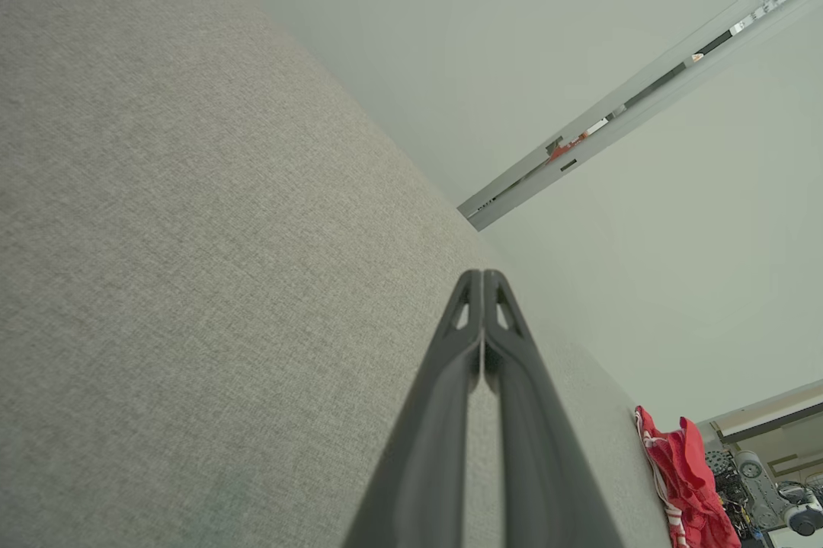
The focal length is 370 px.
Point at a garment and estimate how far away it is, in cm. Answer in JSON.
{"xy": [699, 522], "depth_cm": 48.1}
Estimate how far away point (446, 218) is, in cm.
42.8
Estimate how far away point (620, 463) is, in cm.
45.4
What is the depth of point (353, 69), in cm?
67.2
